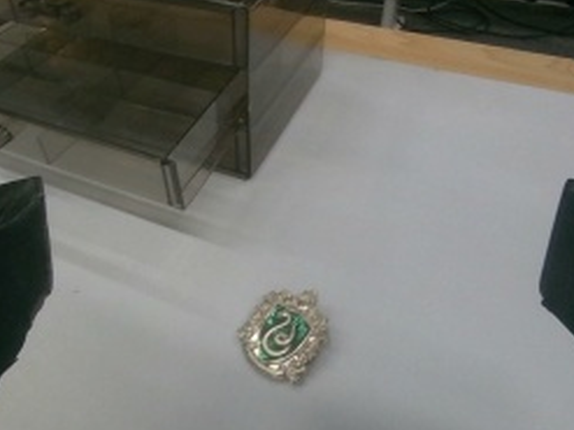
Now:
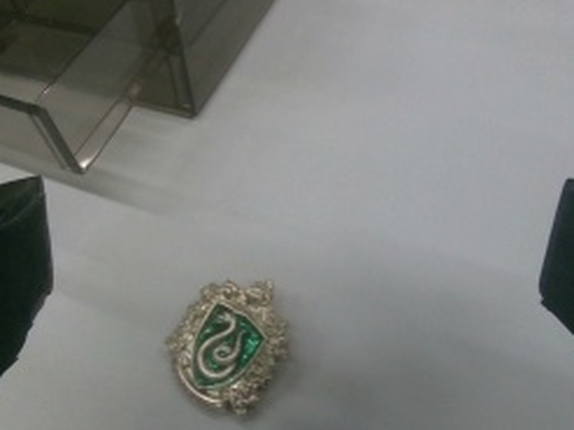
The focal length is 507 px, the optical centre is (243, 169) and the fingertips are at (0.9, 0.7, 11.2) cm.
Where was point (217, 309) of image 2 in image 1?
[277, 308]
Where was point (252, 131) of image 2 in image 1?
[293, 191]
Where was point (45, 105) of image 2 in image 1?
[173, 158]
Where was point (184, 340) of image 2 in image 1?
[251, 330]
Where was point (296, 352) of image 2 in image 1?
[332, 342]
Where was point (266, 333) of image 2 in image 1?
[312, 325]
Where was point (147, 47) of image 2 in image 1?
[223, 125]
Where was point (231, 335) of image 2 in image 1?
[287, 326]
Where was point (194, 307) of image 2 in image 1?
[259, 308]
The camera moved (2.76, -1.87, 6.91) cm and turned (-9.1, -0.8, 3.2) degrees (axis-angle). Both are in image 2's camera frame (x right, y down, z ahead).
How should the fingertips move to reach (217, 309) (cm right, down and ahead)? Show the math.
Match in image 1: (277, 308)
Lens distortion: small
Corrected for the turn = (277, 308) rotated by (9.1, 0.8, -3.2) degrees = (288, 222)
Parallax in y = 222 − 309 = -87 px
Pixels from centre = 222 − 169 = 53 px
Depth = (focal length × move down − pixels from centre × move ahead) ÷ parallax = (507 × (-1.87) − 53 × 6.91) ÷ (-87) = (-948.09 − 366.23) ÷ (-87) = -1314.32 ÷ (-87) = 15.1 cm
Right of the camera = (x − centre x) × depth ÷ focal length = (217 − 243) × 15.1 ÷ 507 = -0.8 cm
Down from the camera = (y − centre y) × depth ÷ focal length = (309 − 169) × 15.1 ÷ 507 = 4.2 cm
Offset = (right, down, depth) − fingertips = (-0.8, 4.2, 15.1) − (0.9, 0.7, 11.2) = (-1.7, 3.5, 3.9) cm
Between the fingers? no
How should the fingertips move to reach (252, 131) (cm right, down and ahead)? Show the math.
Match in image 1: (293, 191)
Lens distortion: small
Corrected for the turn = (293, 191) rotated by (9.1, 0.8, -3.2) degrees = (299, 107)
Parallax in x = 299 − 252 = 47 px
Pixels from centre = 299 − 243 = 56 px
Depth = (focal length × move right − pixels from centre × move ahead) ÷ parallax = (507 × 2.76 − 56 × 6.91) ÷ 47 = (1399.32 − 386.96) ÷ 47 = 1012.36 ÷ 47 = 21.5 cm
Right of the camera = (x − centre x) × depth ÷ focal length = (252 − 243) × 21.5 ÷ 507 = 0.4 cm
Down from the camera = (y − centre y) × depth ÷ focal length = (131 − 169) × 21.5 ÷ 507 = -1.6 cm
Offset = (right, down, depth) − fingertips = (0.4, -1.6, 21.5) − (0.9, 0.7, 11.2) = (-0.5, -2.3, 10.3) cm
Between the fingers? no
